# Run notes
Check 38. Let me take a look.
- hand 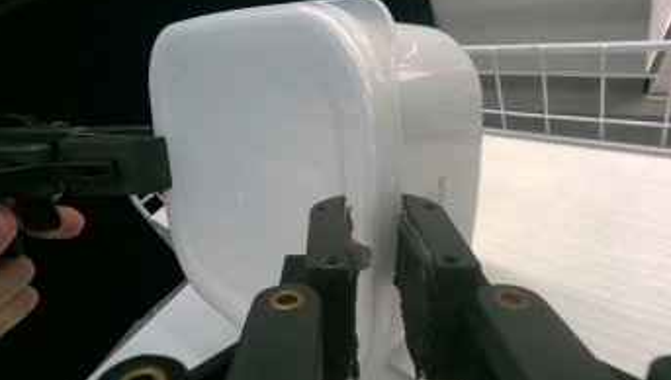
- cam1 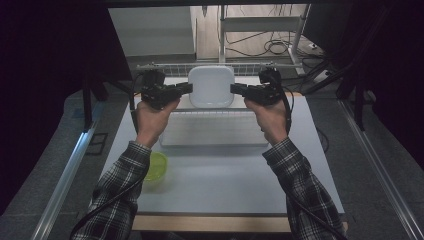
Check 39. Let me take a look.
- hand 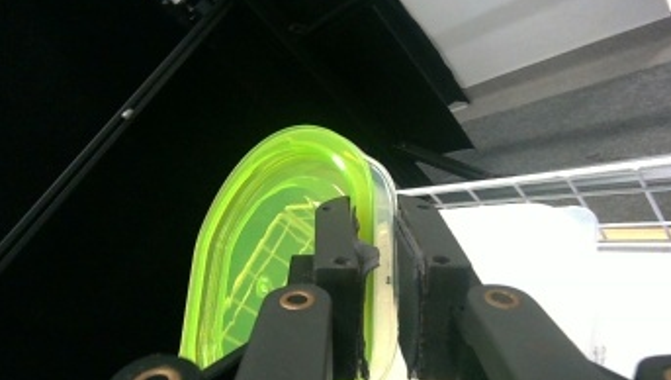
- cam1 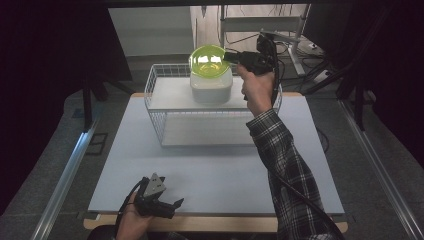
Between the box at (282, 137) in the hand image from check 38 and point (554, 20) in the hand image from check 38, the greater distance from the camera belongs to point (554, 20) in the hand image from check 38.
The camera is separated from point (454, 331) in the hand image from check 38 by 3.1 inches.
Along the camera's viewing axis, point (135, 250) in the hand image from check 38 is 43.5 inches out.
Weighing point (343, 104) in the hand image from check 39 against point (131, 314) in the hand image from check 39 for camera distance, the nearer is point (131, 314) in the hand image from check 39.
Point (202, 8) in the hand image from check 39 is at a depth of 43.7 inches.
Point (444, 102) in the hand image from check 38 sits 6.2 inches from the camera.
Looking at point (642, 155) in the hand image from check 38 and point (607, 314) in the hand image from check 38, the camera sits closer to point (607, 314) in the hand image from check 38.
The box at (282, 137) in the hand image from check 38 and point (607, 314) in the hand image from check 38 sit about 5.2 inches from each other.
